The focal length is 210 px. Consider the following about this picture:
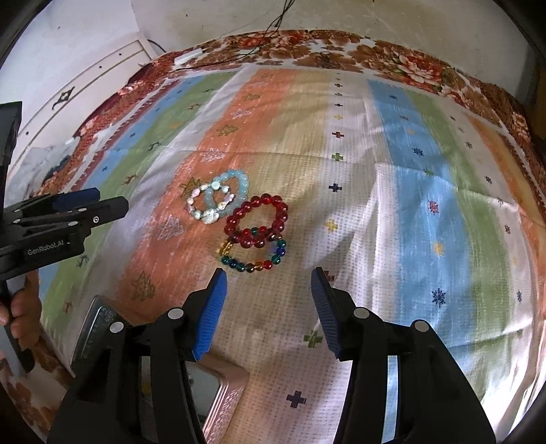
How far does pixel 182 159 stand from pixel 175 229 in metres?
0.14

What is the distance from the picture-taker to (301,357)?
5.91 inches

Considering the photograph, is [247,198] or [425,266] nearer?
[425,266]

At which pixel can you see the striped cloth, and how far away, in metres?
(392,212), 0.219 metres

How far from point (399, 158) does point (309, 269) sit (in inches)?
8.66

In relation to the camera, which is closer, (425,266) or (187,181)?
(425,266)

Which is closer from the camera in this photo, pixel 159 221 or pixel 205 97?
pixel 159 221

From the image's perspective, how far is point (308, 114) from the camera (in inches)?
13.37

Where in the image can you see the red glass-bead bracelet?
[258,220]

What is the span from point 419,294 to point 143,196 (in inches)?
14.90

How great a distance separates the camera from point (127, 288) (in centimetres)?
20.0

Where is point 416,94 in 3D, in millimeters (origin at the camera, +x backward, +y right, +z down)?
(-402, 406, -364)

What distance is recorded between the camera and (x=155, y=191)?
0.28m

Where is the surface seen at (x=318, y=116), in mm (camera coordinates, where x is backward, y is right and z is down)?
(-335, 83, -192)

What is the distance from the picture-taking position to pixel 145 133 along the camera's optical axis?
1.262 ft

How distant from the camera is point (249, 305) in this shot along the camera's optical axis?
0.18 metres

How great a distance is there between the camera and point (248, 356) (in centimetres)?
15.7

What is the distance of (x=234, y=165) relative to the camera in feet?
0.95

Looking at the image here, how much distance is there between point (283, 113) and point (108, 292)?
0.40 metres
